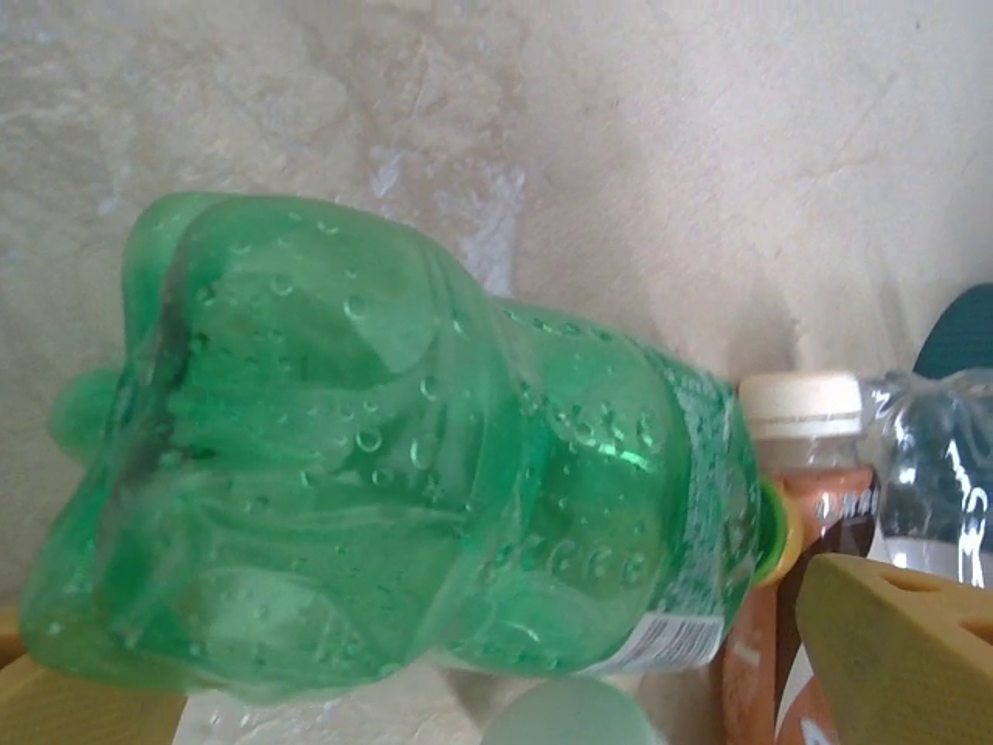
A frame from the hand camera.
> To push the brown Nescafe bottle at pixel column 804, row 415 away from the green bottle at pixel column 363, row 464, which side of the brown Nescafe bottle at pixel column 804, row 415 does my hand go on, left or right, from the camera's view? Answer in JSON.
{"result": "left"}
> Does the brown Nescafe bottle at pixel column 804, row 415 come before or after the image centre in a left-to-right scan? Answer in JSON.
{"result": "after"}
